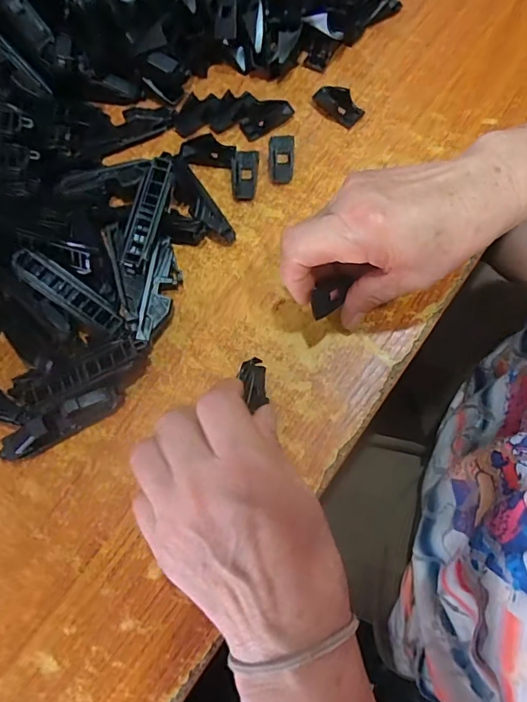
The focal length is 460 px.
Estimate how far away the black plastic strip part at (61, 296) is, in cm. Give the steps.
Opposite edges: (13, 254), (122, 330)
True size ≈ 8.6 cm
Size in the image = √((122 − 13)² + (330 − 254)²) = 133 px
Depth = focal length × true size ÷ size in the image = 460 × 8.6 ÷ 133 = 29.7 cm
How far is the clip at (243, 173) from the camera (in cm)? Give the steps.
Opposite edges: (245, 151), (242, 201)
True size ≈ 3.8 cm
Size in the image = √((245 − 242)² + (201 − 151)²) = 50 px
Depth = focal length × true size ÷ size in the image = 460 × 3.8 ÷ 50 = 35.0 cm
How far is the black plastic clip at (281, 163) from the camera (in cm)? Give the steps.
Opposite edges: (281, 135), (281, 185)
True size ≈ 3.8 cm
Size in the image = 185 − 135 = 50 px
Depth = focal length × true size ÷ size in the image = 460 × 3.8 ÷ 50 = 35.0 cm
